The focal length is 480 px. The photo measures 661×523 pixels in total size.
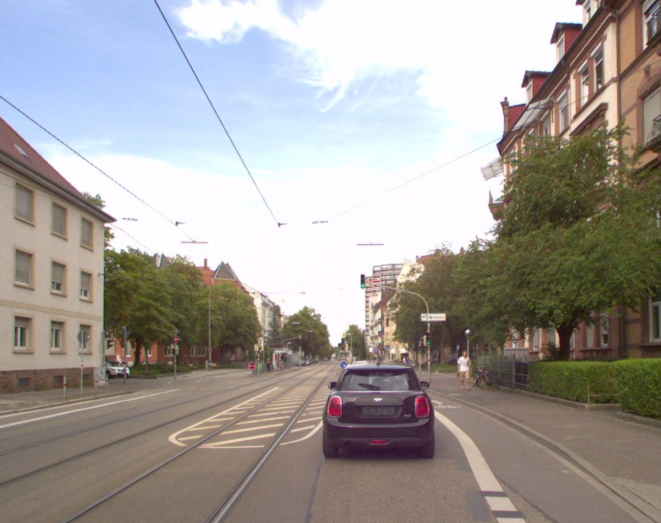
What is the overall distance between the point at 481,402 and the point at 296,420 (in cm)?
627

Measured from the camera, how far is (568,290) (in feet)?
40.6

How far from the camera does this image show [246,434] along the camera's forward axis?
9733 mm

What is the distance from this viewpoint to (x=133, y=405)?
1705cm

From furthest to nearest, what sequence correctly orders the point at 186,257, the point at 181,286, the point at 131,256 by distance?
1. the point at 186,257
2. the point at 181,286
3. the point at 131,256

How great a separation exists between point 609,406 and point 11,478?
12.2 m

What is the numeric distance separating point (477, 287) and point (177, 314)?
48.1 meters

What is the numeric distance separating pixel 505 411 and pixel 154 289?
44837 millimetres

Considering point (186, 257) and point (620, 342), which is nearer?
point (620, 342)

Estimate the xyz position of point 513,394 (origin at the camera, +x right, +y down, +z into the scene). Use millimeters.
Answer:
(6821, 4838, 16585)

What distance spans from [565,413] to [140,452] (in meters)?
9.49

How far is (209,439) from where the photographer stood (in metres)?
9.25

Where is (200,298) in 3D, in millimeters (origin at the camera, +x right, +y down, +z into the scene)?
(-18142, 5600, 70141)

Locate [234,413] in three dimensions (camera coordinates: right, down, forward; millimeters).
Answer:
(-2760, 4393, 13656)

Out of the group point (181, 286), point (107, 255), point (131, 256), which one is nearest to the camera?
point (107, 255)

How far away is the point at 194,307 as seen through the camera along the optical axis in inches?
2677

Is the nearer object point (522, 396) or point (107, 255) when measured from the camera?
point (522, 396)

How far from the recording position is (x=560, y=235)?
44.8 feet

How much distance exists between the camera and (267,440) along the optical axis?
8.89 m

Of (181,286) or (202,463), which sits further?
(181,286)

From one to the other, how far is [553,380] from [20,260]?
933 inches

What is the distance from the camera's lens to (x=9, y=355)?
2213cm

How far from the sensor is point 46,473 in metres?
6.70
